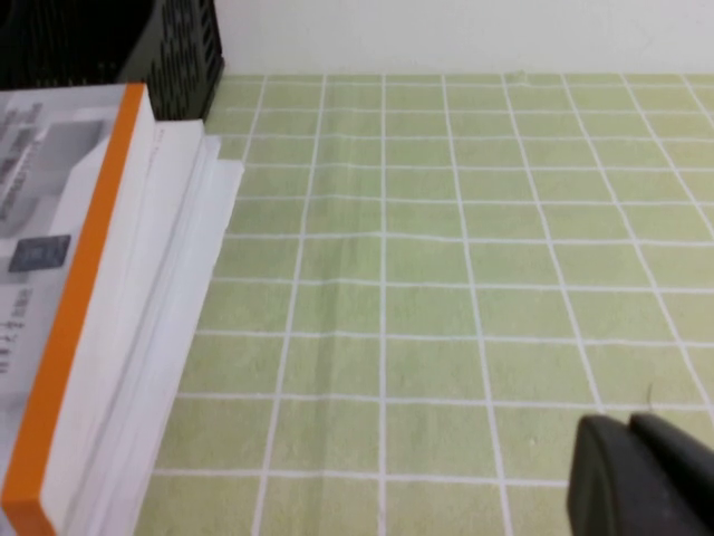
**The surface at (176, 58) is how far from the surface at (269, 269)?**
Roughly 0.135 meters.

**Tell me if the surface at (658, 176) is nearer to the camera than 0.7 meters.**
Yes.

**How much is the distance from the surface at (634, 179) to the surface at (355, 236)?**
Roughly 0.177 meters.

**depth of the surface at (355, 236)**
Roughly 0.367 meters.

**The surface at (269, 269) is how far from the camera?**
Roughly 0.347 meters.

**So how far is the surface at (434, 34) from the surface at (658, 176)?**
Roughly 0.188 meters.

